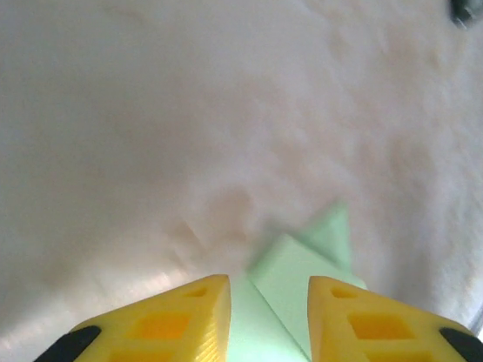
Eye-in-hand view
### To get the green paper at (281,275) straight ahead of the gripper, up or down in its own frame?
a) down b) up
a

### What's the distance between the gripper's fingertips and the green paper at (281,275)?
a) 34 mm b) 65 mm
b

